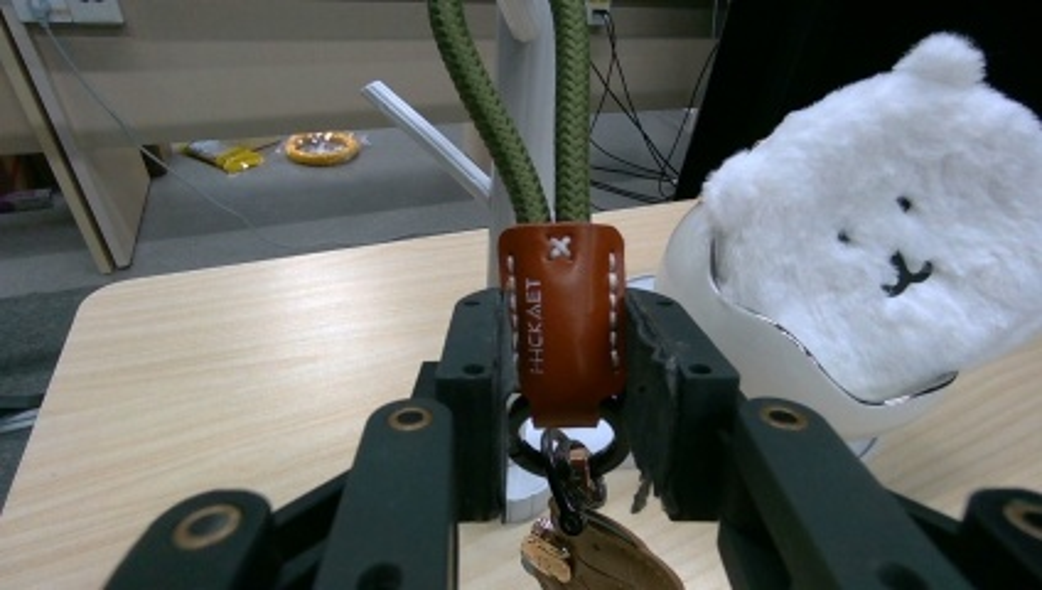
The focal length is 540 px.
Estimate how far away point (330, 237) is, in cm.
155.8
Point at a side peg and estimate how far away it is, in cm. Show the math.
Location: (423, 131)
Edge pixels: (371, 84), (487, 193)
Span in pixels = sqrt((487 - 371)^2 + (193 - 84)^2) = 159 px
Actual span: about 4.8 cm
Depth = focal length * actual span / span in pixels = 540 * 4.8 / 159 = 16.3 cm
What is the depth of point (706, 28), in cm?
176.9
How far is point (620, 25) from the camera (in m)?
1.644
